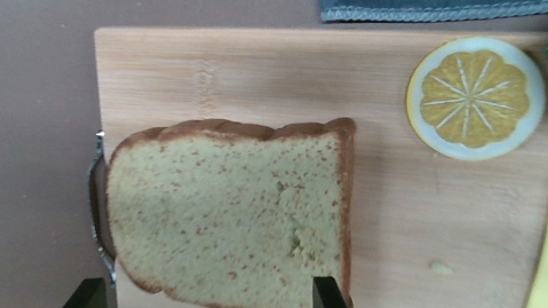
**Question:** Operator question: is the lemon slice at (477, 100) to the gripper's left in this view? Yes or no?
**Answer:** no

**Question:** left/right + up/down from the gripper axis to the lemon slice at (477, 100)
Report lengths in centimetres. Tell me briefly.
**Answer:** You'd move 12.2 cm to the right and 6.8 cm up.

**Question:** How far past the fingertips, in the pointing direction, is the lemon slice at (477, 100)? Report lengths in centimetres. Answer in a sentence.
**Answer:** The forward offset of the lemon slice at (477, 100) from the gripper's fingertips along the tool axis is 4.8 cm.

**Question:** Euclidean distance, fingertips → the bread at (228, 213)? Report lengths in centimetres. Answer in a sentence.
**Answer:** The distance separating the bread at (228, 213) from the fingertips is 8.0 cm.

